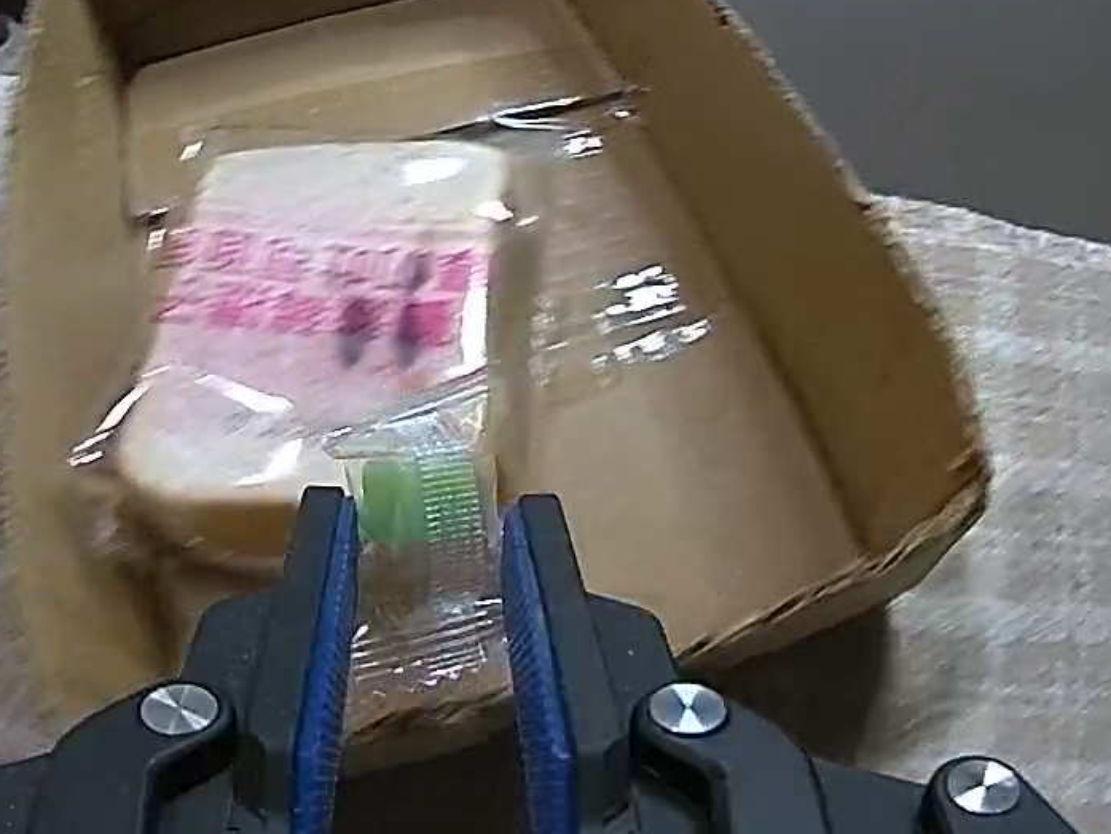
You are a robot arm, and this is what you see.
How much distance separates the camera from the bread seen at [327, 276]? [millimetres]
204 millimetres.

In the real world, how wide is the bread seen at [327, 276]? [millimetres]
63 millimetres.

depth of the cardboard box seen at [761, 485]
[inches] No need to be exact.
8 inches.

